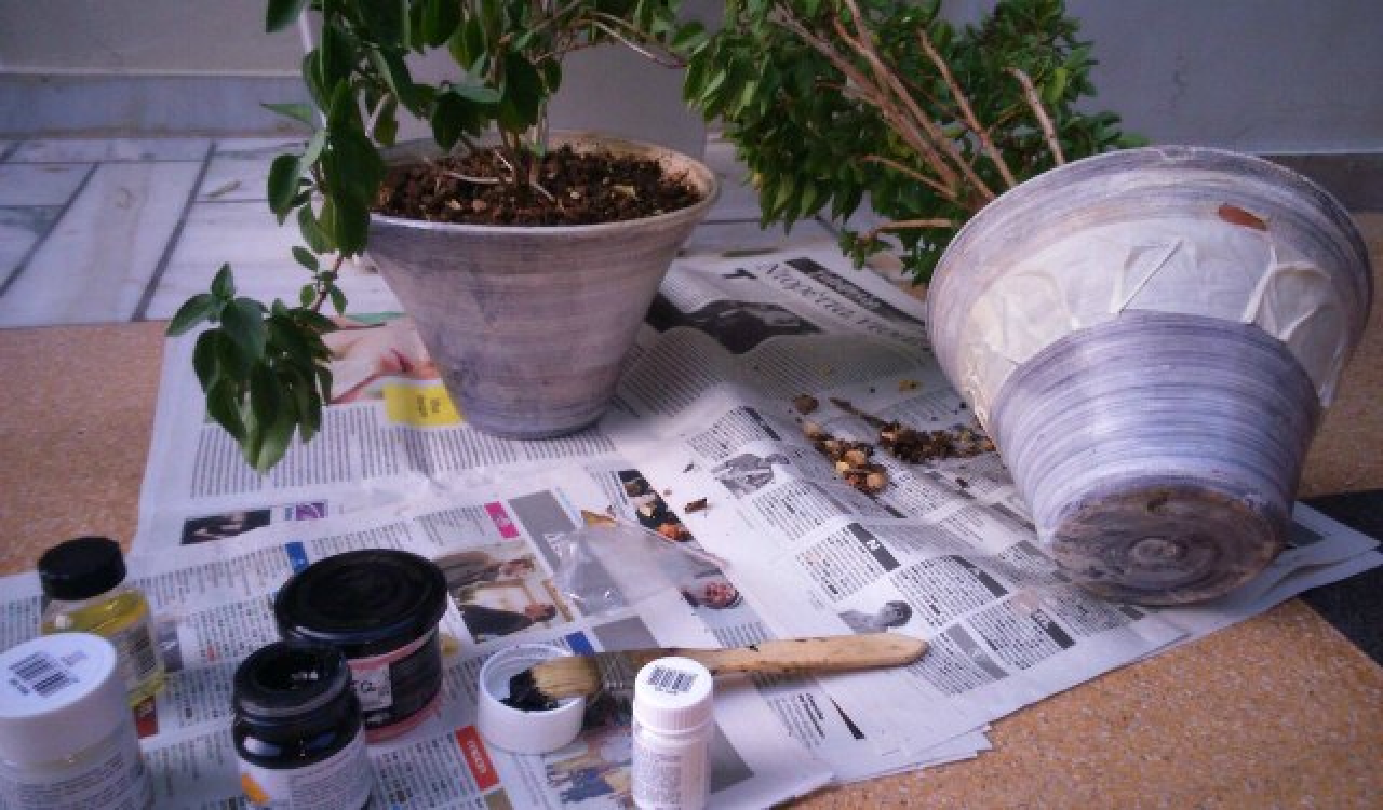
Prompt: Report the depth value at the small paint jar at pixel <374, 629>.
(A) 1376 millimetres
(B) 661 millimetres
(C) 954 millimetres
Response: B

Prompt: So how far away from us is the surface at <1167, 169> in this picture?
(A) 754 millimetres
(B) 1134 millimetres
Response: A

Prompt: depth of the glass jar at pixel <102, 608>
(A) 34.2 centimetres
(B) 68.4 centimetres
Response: B

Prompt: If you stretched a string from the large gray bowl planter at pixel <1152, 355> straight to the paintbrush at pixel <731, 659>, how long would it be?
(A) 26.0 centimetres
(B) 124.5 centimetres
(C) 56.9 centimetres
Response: A

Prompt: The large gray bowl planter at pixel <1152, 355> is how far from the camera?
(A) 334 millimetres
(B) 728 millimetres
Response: B

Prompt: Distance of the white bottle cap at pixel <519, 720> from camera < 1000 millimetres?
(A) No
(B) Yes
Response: B

